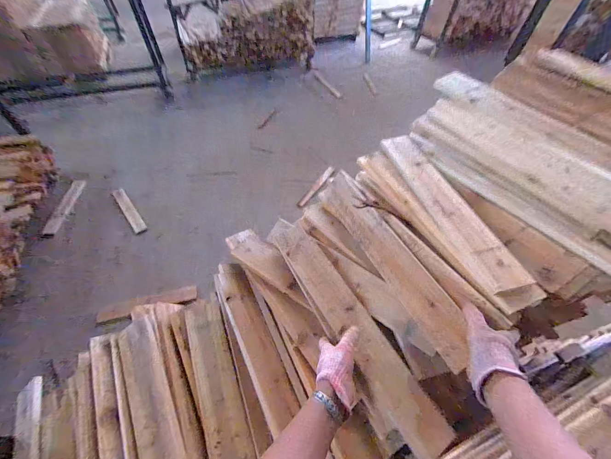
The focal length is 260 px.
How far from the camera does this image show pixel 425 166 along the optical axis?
2.286ft

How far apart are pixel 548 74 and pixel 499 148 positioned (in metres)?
0.285

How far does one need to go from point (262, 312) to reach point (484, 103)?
78.7 centimetres

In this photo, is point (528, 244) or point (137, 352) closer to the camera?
point (528, 244)

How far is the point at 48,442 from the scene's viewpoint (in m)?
0.673

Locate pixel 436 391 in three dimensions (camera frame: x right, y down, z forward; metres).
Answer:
(0.257, 0.320, 0.517)

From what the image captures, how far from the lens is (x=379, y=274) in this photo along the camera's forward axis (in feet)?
1.996

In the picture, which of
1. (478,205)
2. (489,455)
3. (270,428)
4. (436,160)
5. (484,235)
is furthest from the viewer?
(436,160)

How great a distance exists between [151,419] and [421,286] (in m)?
0.620

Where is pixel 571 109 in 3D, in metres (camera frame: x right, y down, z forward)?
(0.647, -0.293, 0.640)

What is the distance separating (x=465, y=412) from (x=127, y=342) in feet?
2.500

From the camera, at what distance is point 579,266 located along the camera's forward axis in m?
0.521

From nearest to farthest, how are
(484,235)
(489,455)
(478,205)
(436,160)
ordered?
(489,455) → (484,235) → (478,205) → (436,160)

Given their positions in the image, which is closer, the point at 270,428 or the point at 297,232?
the point at 270,428

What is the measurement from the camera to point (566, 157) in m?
0.559

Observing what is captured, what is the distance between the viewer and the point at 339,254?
0.674m

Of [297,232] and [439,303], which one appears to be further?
[297,232]

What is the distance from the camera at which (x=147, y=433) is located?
52.7 centimetres

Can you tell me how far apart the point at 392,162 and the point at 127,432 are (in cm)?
88.3

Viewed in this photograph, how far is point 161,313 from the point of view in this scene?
2.332ft

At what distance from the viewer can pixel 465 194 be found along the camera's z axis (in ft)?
2.159

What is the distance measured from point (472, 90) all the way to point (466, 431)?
80.8 cm

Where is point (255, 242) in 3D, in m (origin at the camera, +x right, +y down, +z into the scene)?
(-0.141, 0.037, 0.735)
